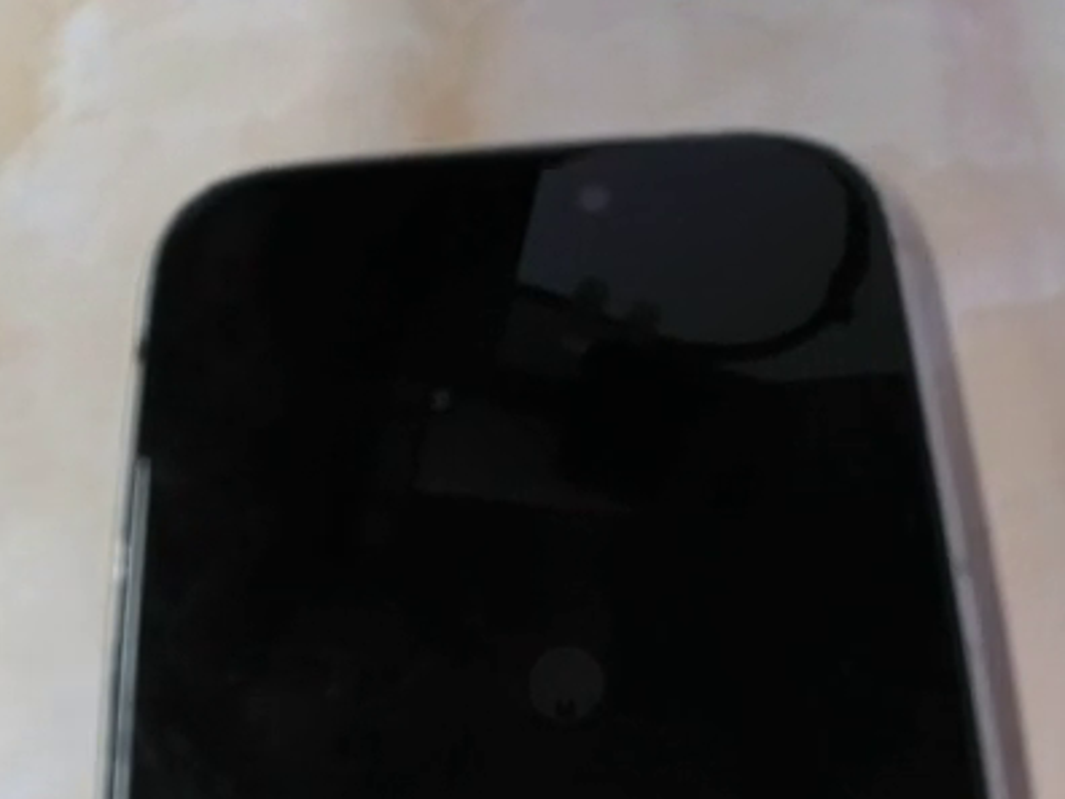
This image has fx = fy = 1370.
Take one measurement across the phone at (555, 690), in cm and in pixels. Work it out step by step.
Physical size ≈ 7.6 cm
Edges: (116, 690), (1009, 690)
Size in pixels = 1009 − 116 = 893 px
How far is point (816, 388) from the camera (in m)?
0.116
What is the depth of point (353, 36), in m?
0.146
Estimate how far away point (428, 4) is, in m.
0.149
